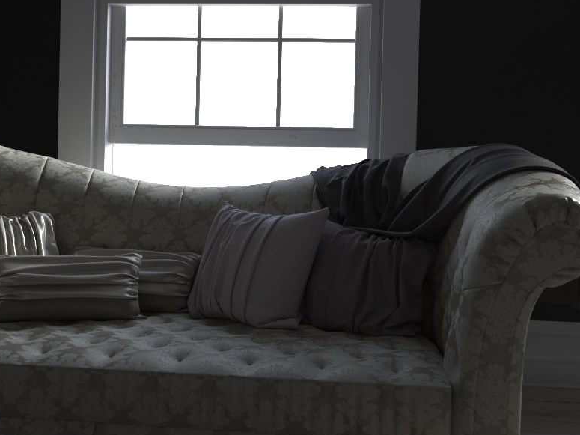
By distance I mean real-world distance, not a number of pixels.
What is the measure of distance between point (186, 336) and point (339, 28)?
190cm

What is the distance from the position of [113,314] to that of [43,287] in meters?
0.26

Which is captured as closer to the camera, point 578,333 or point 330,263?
point 330,263

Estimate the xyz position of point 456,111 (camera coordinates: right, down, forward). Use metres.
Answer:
(0.85, -0.54, 3.37)

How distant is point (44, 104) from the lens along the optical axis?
143 inches

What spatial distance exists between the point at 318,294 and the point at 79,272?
2.88ft

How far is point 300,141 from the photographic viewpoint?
11.2 ft

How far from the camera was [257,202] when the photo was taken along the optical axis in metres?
2.85

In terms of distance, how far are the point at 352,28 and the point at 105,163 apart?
4.79 ft

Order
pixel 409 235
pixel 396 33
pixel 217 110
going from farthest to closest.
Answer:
pixel 217 110 > pixel 396 33 > pixel 409 235

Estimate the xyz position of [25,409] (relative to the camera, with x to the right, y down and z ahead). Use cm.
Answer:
(-75, 55, 193)

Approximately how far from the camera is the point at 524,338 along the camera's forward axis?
1.74 m

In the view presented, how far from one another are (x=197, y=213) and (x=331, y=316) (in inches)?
33.0

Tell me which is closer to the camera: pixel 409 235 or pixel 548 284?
pixel 548 284

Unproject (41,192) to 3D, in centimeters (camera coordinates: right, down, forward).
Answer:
(-107, -11, 290)

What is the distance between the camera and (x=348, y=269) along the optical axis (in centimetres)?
237

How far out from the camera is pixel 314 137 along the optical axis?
11.2 ft

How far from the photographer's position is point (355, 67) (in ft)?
11.1

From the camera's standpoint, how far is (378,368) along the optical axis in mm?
1874

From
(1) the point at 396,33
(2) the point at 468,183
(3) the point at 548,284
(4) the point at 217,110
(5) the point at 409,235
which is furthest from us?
(4) the point at 217,110

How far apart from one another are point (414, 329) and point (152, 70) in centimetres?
205

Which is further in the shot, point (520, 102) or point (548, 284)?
point (520, 102)

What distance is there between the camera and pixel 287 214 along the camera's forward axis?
109 inches
